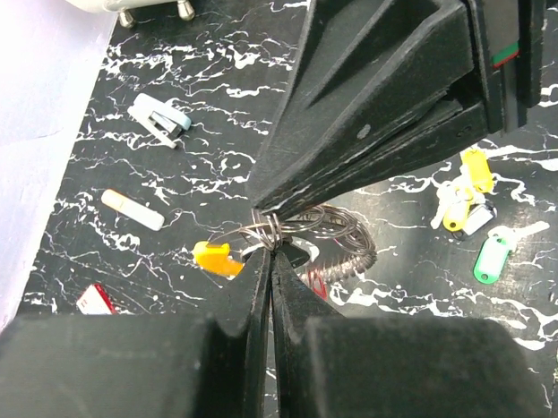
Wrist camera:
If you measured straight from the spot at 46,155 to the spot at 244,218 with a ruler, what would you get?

It comes to 37 cm.

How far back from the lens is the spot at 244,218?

I'd estimate 45 cm.

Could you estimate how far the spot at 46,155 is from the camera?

Its depth is about 56 cm.

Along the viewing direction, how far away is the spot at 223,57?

About 53 cm.

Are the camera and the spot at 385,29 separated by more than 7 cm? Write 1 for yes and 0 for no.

1

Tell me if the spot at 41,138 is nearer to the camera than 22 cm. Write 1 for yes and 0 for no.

0

